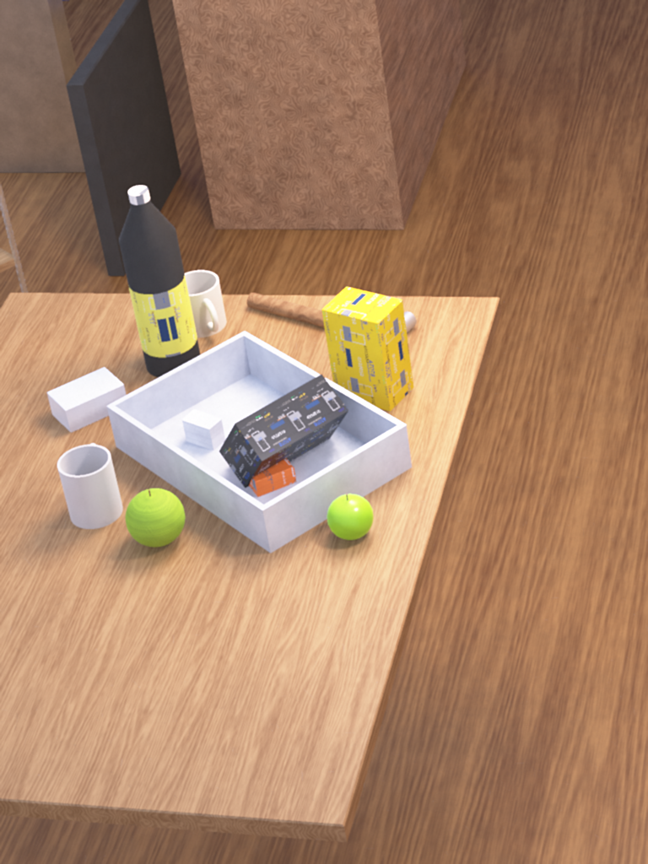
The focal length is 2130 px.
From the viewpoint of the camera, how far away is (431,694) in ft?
12.49

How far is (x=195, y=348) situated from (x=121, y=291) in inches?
71.36

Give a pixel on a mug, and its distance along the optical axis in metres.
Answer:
[90,486], 2.986 metres

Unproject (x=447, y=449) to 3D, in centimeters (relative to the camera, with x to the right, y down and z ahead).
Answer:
(17.9, 2.5, 307.2)

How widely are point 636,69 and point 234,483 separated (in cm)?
298.5

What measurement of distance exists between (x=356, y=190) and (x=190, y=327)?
1894 millimetres

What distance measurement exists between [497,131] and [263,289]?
88.8cm

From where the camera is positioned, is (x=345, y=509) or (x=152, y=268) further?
(x=152, y=268)

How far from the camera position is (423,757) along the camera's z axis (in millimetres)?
3681

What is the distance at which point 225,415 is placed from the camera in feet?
10.54

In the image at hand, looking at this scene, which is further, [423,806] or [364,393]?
[423,806]

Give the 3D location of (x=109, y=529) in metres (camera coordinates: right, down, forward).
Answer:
(-0.305, 0.139, 3.022)

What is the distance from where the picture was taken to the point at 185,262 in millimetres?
5171

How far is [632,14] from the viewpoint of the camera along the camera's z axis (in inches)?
234.96

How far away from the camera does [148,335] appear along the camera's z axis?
3.28 meters

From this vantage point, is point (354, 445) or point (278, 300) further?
point (278, 300)

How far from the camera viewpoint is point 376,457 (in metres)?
2.99

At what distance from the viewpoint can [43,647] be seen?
9.281 feet
